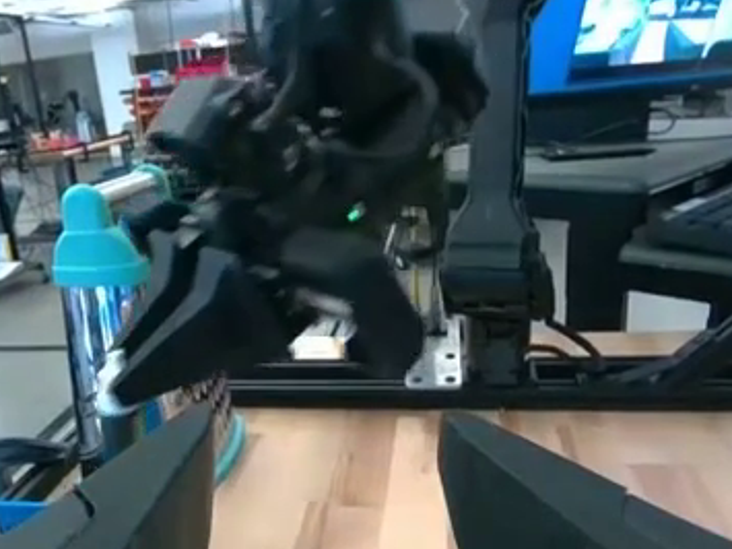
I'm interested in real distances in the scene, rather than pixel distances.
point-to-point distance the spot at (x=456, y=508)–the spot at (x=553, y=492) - 25 millimeters.
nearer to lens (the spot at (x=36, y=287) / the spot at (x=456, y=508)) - The spot at (x=456, y=508).
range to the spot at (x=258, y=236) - 292 millimeters.
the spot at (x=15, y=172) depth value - 4271 millimeters.
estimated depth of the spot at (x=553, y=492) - 78 millimeters.
